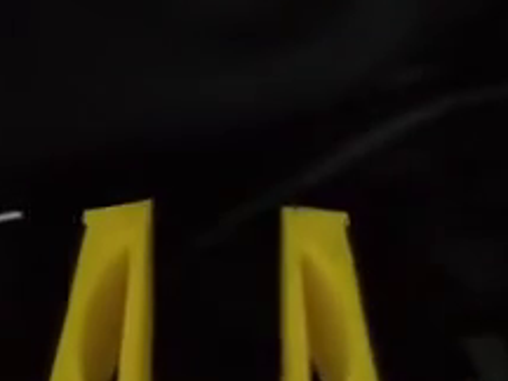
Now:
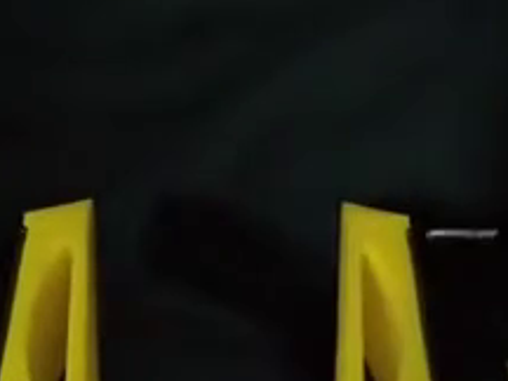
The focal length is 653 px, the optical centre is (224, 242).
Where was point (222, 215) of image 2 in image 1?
out of view
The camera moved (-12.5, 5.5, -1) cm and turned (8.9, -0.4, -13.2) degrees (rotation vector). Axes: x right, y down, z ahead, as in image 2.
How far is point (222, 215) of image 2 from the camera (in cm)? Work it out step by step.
Match in image 1: out of view, so can't triangulate
Estimated depth ≈ 24.5 cm
